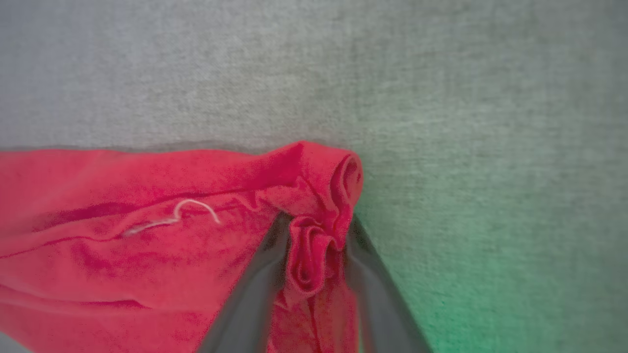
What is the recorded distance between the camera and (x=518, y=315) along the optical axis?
0.231ft

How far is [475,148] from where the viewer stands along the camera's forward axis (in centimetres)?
7.2

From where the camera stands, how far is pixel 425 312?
0.261 ft

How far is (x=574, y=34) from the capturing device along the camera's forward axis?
0.209 feet

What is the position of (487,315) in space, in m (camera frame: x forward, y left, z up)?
(0.074, -0.054, -0.044)

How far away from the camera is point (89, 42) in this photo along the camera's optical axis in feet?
0.381

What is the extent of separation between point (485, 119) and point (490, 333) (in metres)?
0.067

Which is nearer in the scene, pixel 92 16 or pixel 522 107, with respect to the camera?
pixel 522 107

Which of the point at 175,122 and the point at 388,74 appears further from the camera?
the point at 175,122

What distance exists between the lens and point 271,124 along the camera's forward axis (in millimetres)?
92

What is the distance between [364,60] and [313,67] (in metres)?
0.018

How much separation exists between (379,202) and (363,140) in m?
0.022

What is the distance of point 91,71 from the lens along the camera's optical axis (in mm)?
116

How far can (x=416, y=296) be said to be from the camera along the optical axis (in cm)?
8.0

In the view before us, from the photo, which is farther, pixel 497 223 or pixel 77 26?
pixel 77 26

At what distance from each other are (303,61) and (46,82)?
0.155 metres

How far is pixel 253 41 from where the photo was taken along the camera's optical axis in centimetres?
9.0

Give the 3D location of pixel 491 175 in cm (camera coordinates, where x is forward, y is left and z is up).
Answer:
(7.1, -5.3, 0.0)

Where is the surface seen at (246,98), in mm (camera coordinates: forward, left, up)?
(93, 26, 30)

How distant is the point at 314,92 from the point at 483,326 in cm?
9.5
